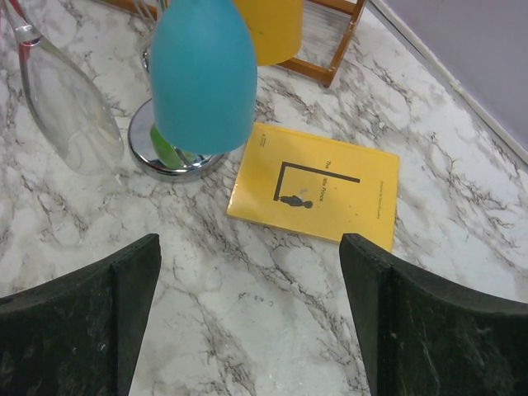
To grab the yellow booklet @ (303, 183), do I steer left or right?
Pretty sure it's right.
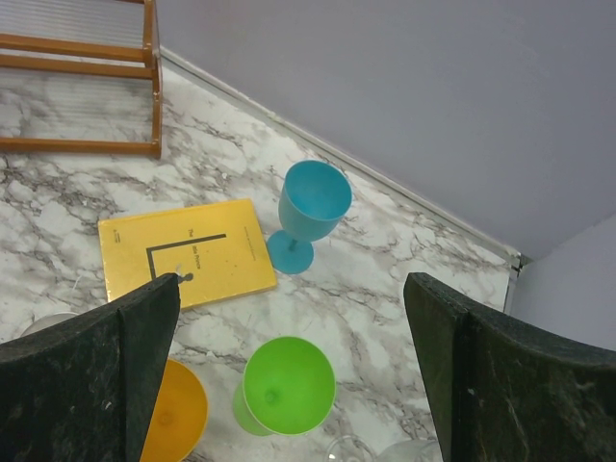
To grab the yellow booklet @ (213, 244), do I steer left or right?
Pretty sure it's left.
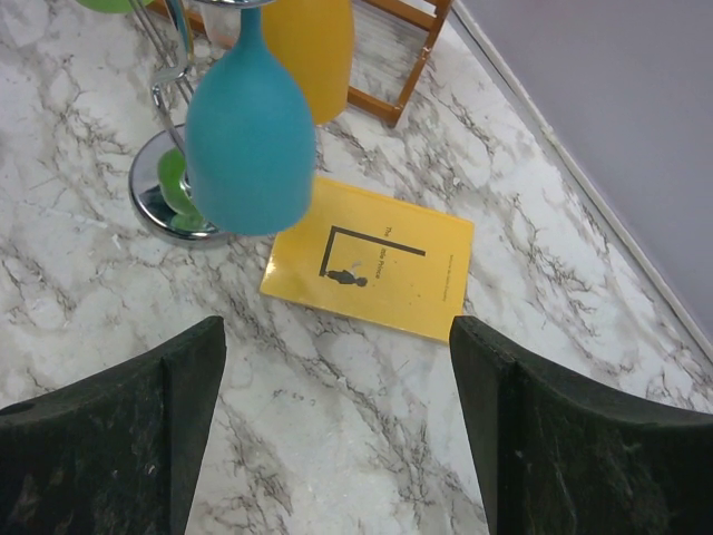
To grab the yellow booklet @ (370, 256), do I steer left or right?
Pretty sure it's right.
